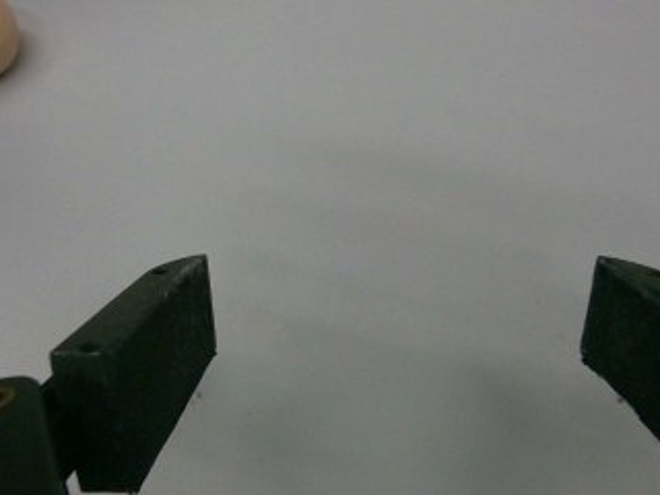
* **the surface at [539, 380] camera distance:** 11.4 centimeters
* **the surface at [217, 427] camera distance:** 11.0 centimeters
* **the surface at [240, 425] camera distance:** 11.0 centimeters
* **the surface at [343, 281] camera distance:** 13.1 centimeters
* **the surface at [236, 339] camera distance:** 12.2 centimeters
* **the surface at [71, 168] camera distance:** 15.4 centimeters
